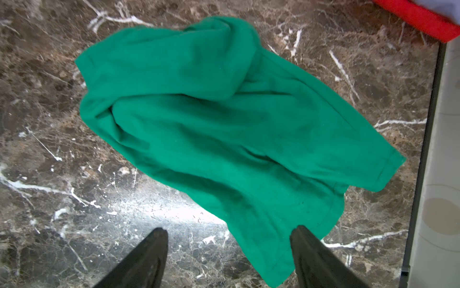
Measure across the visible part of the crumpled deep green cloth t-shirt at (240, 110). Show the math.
Actual size ≈ 23.3 cm
Edge pixels: (173, 188), (285, 60)
Size in the image = √((285 - 173)² + (188 - 60)²) = 170 px
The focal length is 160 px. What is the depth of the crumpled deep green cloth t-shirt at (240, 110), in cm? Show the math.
Depth = focal length · actual size / size in the image = 160 · 23.3 / 170 = 21.9 cm
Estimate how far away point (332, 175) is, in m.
0.236
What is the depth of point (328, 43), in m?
0.249
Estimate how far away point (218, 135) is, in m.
0.219
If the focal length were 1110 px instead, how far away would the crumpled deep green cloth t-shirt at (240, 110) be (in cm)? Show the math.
Depth = focal length · actual size / size in the image = 1110 · 23.3 / 170 = 152.1 cm
